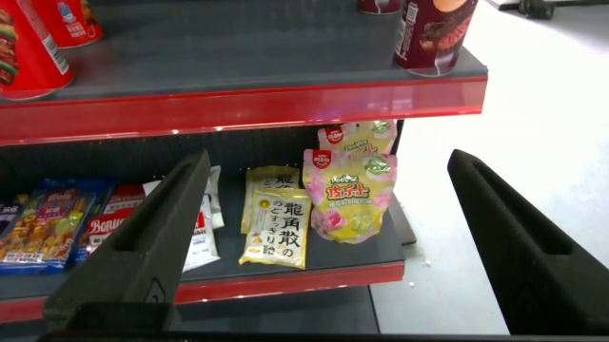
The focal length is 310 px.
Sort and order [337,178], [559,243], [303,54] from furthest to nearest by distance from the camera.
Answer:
[337,178] → [303,54] → [559,243]

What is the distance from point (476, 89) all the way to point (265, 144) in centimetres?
53.7

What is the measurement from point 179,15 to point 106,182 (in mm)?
490

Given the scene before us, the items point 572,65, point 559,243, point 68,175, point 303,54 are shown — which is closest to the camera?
point 559,243

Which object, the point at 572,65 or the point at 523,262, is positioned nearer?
the point at 523,262

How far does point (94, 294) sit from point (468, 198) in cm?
11.3

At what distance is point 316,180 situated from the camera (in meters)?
0.600

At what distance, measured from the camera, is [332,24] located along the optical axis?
0.435 meters

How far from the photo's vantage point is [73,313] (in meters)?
0.061

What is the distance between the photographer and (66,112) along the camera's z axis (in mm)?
303

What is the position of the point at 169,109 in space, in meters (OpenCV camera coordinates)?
(-0.131, -0.059, 0.309)

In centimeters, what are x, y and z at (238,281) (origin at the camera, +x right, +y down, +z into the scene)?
(-13.0, 22.6, 63.3)

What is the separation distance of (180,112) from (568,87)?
2498 millimetres

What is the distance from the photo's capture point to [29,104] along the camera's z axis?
298 mm

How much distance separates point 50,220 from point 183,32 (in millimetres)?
548

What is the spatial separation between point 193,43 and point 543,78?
7.911ft

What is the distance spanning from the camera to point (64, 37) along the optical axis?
1.278 ft

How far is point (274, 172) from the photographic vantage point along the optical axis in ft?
2.645

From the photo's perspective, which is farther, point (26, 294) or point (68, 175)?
point (68, 175)

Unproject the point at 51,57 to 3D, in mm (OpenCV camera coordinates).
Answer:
(-242, -109, 303)

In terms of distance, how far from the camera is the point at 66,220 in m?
0.681

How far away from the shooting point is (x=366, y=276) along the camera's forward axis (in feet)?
2.198

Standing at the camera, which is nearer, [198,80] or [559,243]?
[559,243]
